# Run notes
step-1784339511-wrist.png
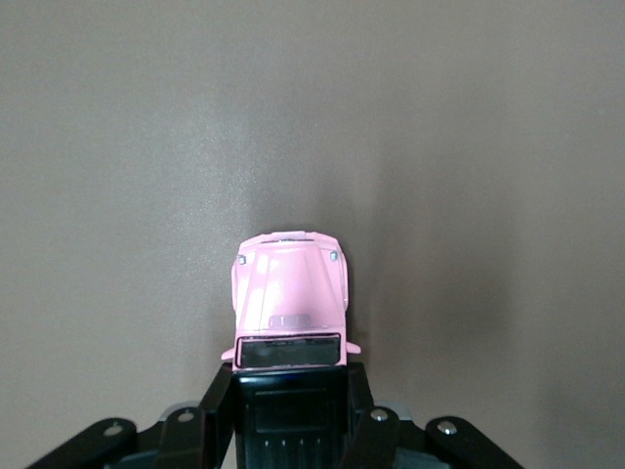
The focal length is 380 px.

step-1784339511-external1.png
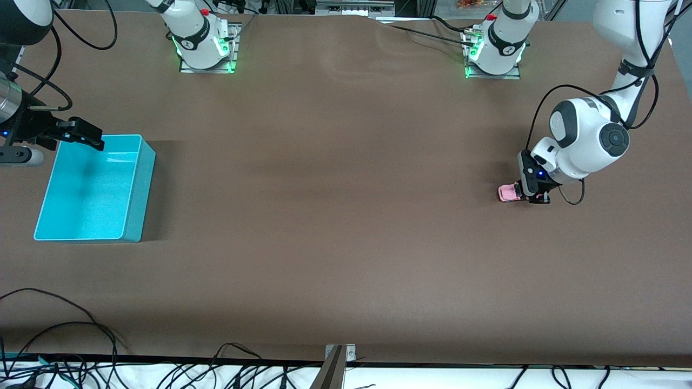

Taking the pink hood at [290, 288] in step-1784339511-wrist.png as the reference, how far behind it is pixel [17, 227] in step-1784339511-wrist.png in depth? 2.5 cm
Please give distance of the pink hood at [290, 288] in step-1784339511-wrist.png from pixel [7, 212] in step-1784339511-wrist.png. 14.4 cm
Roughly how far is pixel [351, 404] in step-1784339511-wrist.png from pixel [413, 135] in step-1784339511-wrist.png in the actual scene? 12.7 cm
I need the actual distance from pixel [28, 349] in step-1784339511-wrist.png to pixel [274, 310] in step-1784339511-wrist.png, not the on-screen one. 12.7 cm
